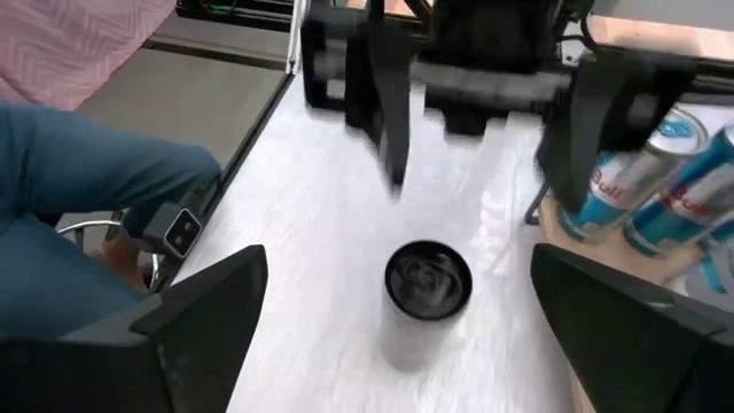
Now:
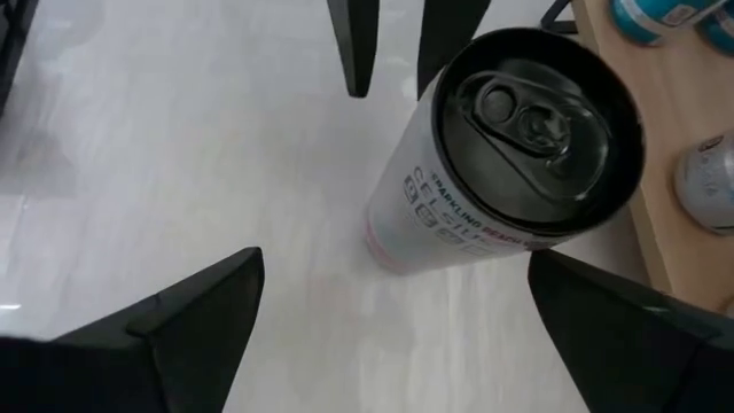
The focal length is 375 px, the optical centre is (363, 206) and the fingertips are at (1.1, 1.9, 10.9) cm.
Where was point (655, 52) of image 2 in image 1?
[587, 246]
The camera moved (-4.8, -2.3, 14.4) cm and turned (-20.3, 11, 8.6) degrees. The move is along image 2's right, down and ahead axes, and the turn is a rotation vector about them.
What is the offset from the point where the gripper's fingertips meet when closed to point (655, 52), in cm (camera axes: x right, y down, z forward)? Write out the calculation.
Same point in image 1: (587, 246)
Lens distortion: small
With the camera's turn undone = (587, 246) rotated by (20.3, -11, -8.6) degrees = (498, 86)
Parallax in x = 498 - 655 = -157 px
Pixels from centre = 498 - 363 = 135 px
Depth = (focal length * move right - pixels from centre * move ahead) / parallax = (375 * (-4.8) - 135 * 14.4) / (-157) = (-1800 - 1944) / (-157) = -3744 / (-157) = 23.8 cm
Right of the camera ~ 18.8 cm
Down from the camera ~ -10.0 cm
Offset = (right, down, depth) - fingertips = (18.8, -10.0, 23.8) - (1.1, 1.9, 10.9) = (17.7, -11.9, 12.9) cm
Between the fingers? no
